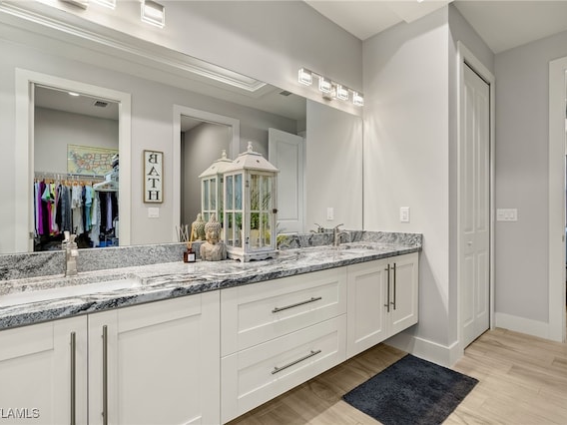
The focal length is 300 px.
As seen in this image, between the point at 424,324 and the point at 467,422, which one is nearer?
the point at 467,422

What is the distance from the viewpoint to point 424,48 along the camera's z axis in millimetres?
2378

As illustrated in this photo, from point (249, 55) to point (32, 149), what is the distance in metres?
1.33

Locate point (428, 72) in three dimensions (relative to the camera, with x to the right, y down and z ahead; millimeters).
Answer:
(1138, -1098, 2354)

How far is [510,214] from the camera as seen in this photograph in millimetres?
2943

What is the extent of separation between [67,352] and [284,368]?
95cm

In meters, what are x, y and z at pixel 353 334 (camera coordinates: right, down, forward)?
(0.44, 0.76, 1.88)

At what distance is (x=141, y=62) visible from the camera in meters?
1.59

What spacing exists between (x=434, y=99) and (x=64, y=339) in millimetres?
2618

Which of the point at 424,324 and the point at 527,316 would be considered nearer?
the point at 424,324

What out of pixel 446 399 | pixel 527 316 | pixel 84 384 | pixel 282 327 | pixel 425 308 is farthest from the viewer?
pixel 527 316

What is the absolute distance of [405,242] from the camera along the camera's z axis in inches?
97.3

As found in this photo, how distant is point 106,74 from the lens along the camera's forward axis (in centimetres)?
149

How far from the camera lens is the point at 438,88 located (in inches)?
90.2

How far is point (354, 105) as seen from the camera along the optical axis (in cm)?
275

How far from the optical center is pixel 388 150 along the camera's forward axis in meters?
2.62

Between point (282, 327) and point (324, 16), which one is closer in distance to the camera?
point (282, 327)

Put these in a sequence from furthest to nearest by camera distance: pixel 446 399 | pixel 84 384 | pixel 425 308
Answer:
pixel 425 308, pixel 446 399, pixel 84 384

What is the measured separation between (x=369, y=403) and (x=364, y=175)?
1.81m

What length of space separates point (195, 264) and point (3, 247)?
778 millimetres

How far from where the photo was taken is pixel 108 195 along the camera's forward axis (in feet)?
4.89

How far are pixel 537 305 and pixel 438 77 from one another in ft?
7.48

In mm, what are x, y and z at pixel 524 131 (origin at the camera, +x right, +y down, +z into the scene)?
(2307, -779, 2857)
